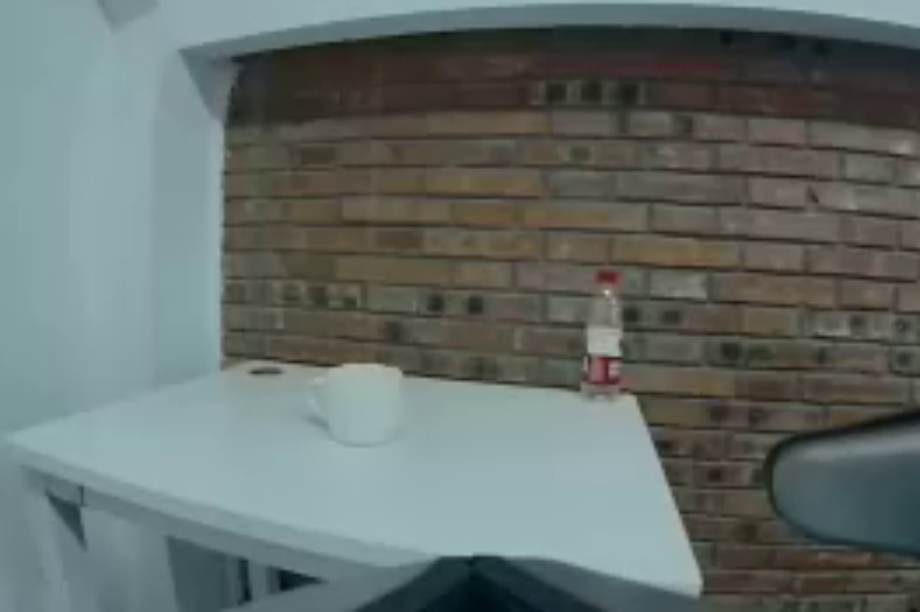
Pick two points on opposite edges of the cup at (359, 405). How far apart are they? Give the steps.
Real size ≈ 11.7 cm
Edge pixels: (313, 405), (404, 405)
Apparent size = 404 − 313 = 91 px
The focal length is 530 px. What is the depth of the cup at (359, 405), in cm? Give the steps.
Depth = focal length × real size ÷ apparent size = 530 × 11.7 ÷ 91 = 68.1 cm
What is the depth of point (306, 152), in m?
1.060
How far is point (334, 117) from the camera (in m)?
1.038
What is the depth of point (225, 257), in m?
1.127
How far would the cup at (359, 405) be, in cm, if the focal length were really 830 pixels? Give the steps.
Depth = focal length × real size ÷ apparent size = 830 × 11.7 ÷ 91 = 106.7 cm
